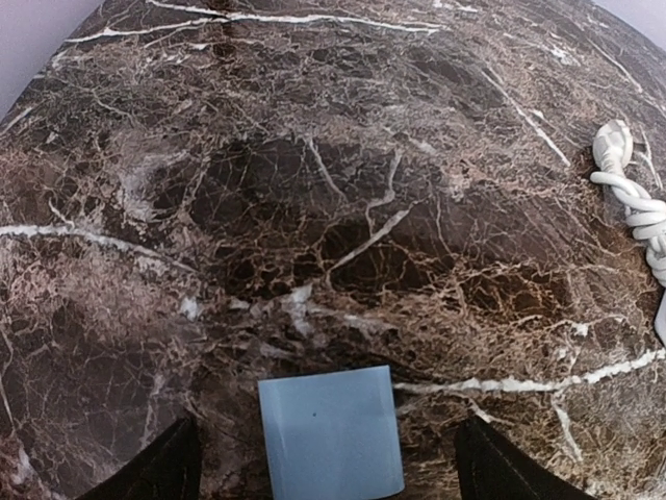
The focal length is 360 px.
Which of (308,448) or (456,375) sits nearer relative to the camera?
(308,448)

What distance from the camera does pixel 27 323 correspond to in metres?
0.120

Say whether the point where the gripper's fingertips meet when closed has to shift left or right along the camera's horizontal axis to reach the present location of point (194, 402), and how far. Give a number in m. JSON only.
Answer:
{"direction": "left", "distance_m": 0.051}

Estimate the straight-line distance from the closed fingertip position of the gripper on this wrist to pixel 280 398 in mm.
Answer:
20

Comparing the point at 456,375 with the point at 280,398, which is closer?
the point at 280,398

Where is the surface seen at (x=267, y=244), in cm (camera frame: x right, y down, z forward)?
(-2.3, -0.3, 14.5)

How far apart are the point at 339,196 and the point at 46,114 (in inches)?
7.50

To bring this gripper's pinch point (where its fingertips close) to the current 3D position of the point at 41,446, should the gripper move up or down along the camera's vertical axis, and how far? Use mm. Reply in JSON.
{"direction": "down", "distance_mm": 28}

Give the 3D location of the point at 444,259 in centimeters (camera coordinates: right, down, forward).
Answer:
(5.2, 0.4, 14.9)

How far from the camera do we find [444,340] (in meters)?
0.136

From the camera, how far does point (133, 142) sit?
0.159 metres

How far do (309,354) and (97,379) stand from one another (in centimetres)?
8.7

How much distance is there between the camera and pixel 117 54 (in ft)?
0.609

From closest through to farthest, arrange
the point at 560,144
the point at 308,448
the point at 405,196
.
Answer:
the point at 308,448, the point at 405,196, the point at 560,144

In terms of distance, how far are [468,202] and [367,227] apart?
5.3 cm

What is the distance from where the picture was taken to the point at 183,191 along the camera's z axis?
15.1 centimetres

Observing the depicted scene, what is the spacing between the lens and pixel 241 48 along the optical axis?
0.190 m

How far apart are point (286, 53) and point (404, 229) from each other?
0.421 feet

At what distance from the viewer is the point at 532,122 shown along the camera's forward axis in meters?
0.190

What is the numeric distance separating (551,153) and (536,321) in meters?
0.107

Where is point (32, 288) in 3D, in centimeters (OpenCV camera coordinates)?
(-13.5, 1.7, 12.6)

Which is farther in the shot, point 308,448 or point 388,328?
point 388,328

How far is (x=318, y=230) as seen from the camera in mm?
149

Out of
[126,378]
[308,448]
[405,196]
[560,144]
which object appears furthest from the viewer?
[560,144]

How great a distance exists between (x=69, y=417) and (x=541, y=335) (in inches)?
8.16

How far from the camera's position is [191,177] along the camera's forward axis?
15.4cm

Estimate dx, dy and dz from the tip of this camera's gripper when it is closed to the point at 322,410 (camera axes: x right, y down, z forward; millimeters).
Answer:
(-3, -7, 6)
